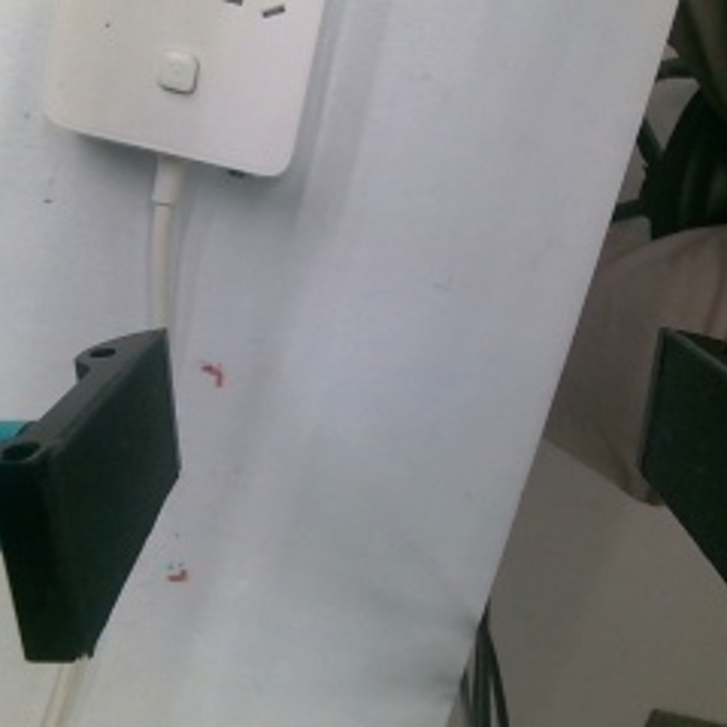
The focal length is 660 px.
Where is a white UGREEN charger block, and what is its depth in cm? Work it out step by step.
Pixel: (180, 74)
Edges: (49, 87), (307, 87)
Apparent span = 307 - 49 = 258 px
True span: about 8.6 cm
Depth = focal length * true span / apparent span = 660 * 8.6 / 258 = 22.0 cm
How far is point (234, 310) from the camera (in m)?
0.271
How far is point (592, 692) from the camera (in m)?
1.180
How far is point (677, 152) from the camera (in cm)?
53.2
